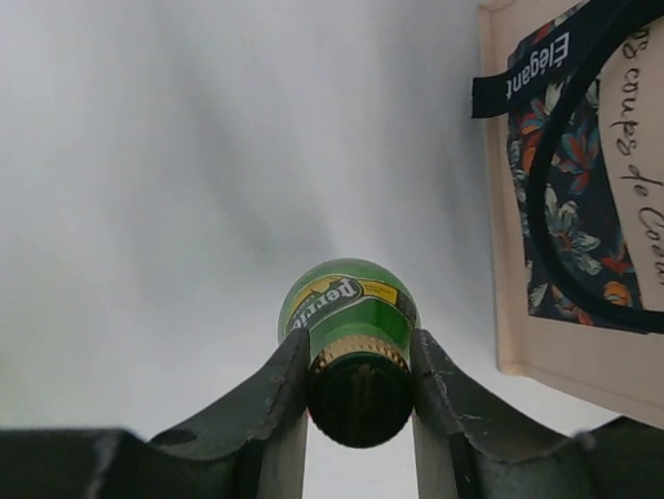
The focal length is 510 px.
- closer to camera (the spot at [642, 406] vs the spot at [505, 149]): the spot at [642, 406]
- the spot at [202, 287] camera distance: 40 centimetres
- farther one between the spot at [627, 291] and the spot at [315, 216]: the spot at [315, 216]
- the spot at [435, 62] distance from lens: 44 centimetres
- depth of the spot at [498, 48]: 44 centimetres
